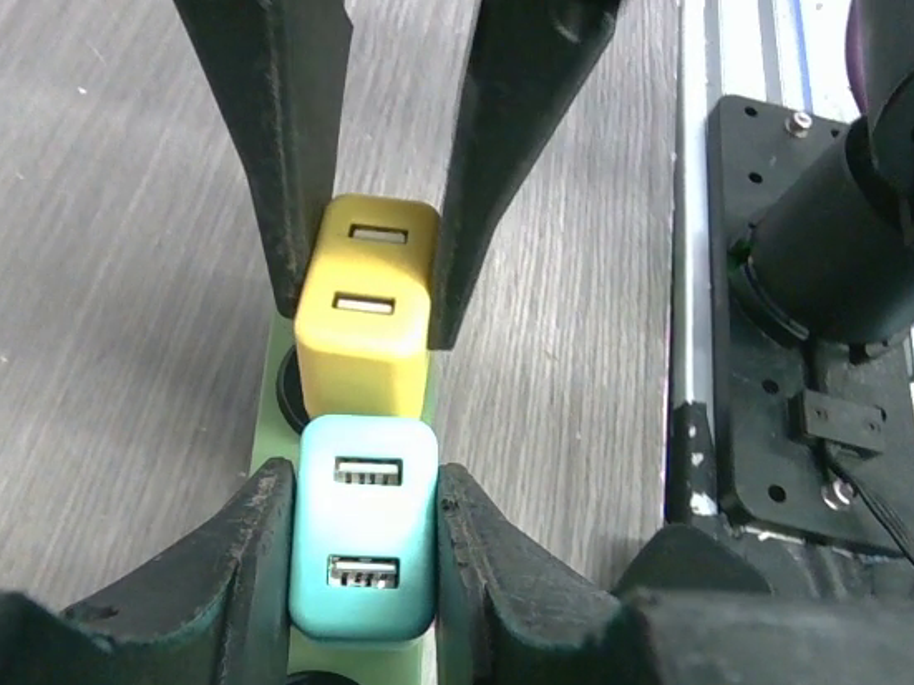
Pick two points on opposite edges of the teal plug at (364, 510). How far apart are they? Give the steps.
True span ≈ 3.9 cm
Endpoints: (360, 642), (367, 417)
Apparent span = √((367 − 360)² + (642 − 417)²) = 225 px
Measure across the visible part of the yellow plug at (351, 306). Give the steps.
True span ≈ 2.5 cm
Endpoints: (300, 303), (428, 312)
Apparent span = √((428 − 300)² + (312 − 303)²) = 128 px
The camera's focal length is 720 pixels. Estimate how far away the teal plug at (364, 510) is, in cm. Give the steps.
Distance from the camera = focal length × true span / apparent span = 720 × 3.9 / 225 = 12.5 cm
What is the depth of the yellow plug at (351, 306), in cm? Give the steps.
Distance from the camera = focal length × true span / apparent span = 720 × 2.5 / 128 = 14.1 cm
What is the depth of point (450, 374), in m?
0.24
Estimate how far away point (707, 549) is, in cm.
18.9
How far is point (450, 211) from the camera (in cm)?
12.6
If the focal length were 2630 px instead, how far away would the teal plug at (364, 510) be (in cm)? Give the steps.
Distance from the camera = focal length × true span / apparent span = 2630 × 3.9 / 225 = 45.6 cm
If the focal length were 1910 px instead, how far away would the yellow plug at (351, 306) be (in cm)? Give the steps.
Distance from the camera = focal length × true span / apparent span = 1910 × 2.5 / 128 = 37.3 cm
